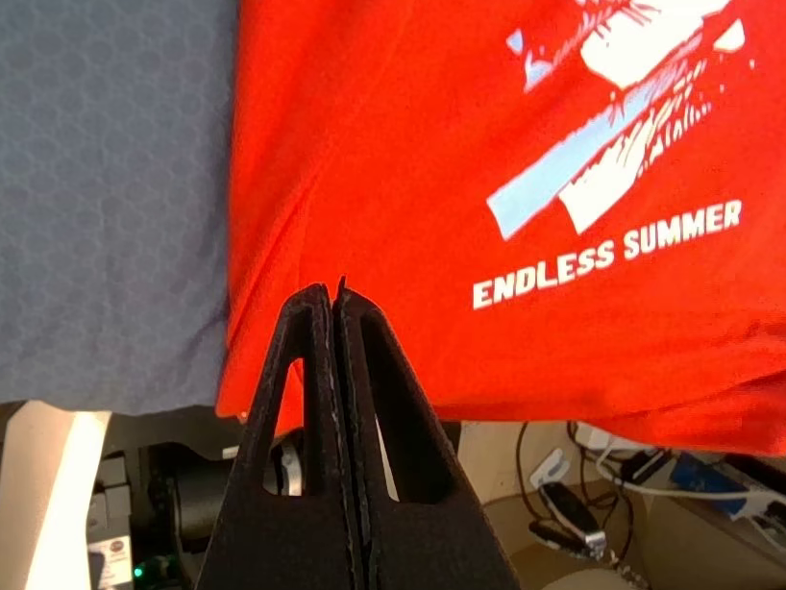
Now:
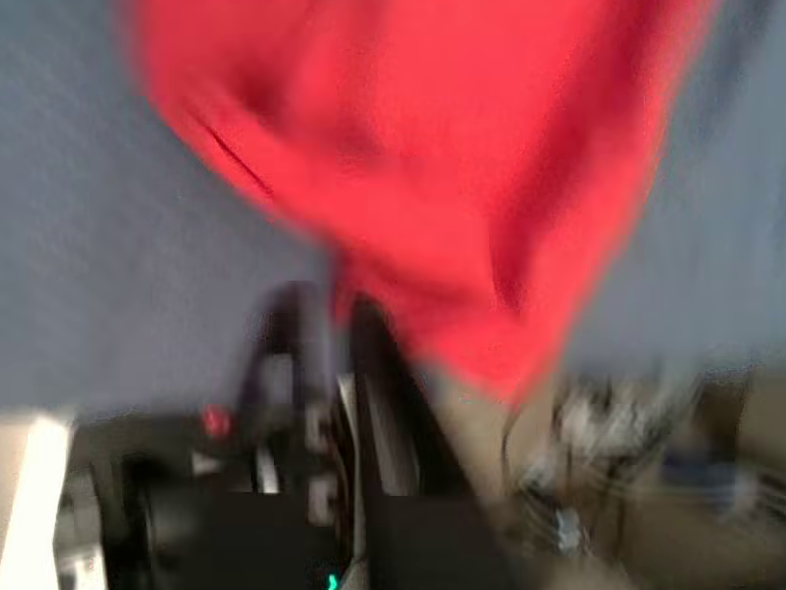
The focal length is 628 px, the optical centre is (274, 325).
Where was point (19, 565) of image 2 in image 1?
[54, 545]
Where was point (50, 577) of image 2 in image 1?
[82, 556]
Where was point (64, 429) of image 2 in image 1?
[103, 417]
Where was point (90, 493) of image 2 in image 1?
[122, 479]
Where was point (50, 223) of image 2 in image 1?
[157, 236]
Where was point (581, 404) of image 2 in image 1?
hidden
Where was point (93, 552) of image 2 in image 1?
[121, 534]
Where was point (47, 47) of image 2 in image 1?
[169, 77]
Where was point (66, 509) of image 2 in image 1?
[99, 493]
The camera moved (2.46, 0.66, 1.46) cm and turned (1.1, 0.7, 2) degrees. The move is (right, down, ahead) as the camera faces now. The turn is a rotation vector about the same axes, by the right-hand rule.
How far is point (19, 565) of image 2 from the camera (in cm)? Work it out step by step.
In image 1: (54, 545)
Lens distortion: small
Without the rotation = (54, 545) rotated by (-1.1, -0.7, -2) degrees = (52, 567)
Parallax in x = 52 - 19 = 33 px
Pixels from centre = 52 - 274 = -222 px
Depth = (focal length * move right - pixels from centre * move ahead) / parallax = (628 * 2.46 - (-222) * 1.46) / 33 = (1544.88 - (-324.12)) / 33 = 1869 / 33 = 56.6 cm
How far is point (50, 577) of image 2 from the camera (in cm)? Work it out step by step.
In image 1: (82, 556)
Lens distortion: small
Without the rotation = (82, 556) rotated by (-1.1, -0.7, -2) degrees = (81, 577)
Parallax in x = 81 - 50 = 31 px
Pixels from centre = 81 - 274 = -193 px
Depth = (focal length * move right - pixels from centre * move ahead) / parallax = (628 * 2.46 - (-193) * 1.46) / 31 = (1544.88 - (-281.78)) / 31 = 1826.66 / 31 = 58.9 cm
